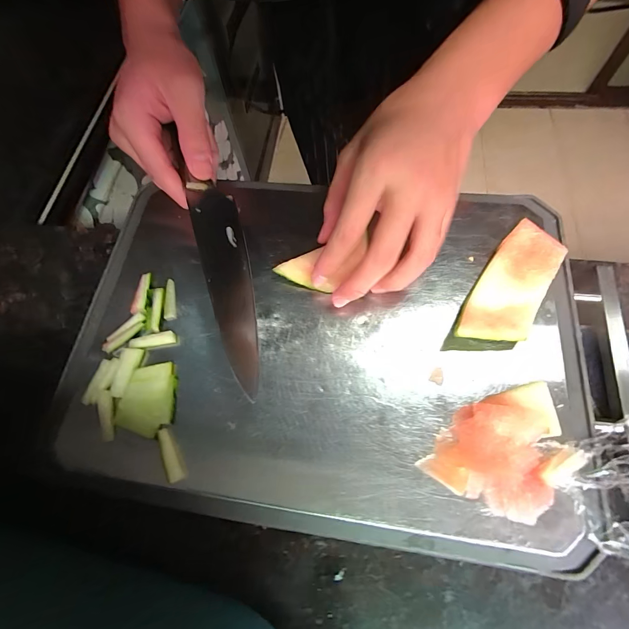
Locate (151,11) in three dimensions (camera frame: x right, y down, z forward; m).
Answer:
(-0.127, -0.236, 0.258)

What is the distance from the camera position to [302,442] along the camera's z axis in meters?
0.23

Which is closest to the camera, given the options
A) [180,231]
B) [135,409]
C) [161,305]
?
[135,409]

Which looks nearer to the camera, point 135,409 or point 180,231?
point 135,409

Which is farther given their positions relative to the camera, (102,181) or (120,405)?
(102,181)

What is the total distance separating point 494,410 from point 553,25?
0.27m

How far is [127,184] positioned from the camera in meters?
0.51

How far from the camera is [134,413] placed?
23.8 centimetres

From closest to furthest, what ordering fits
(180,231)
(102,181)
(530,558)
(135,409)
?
(530,558) < (135,409) < (180,231) < (102,181)

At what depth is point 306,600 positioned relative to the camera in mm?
209

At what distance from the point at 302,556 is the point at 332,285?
0.19 metres

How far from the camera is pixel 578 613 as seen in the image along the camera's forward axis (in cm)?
19.7

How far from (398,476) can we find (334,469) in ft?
0.13

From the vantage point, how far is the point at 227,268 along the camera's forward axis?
0.24 metres

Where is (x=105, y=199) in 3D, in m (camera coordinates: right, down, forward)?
(-0.301, -0.165, 0.475)

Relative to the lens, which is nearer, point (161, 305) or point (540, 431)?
point (540, 431)

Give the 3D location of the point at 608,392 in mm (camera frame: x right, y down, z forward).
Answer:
(207, 55, 232)

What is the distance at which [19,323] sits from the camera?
301 millimetres

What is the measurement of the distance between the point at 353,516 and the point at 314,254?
184 millimetres

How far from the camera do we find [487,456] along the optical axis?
0.20m

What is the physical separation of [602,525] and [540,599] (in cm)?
5.9

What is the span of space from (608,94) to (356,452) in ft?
6.42

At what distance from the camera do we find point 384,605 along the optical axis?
0.20 metres
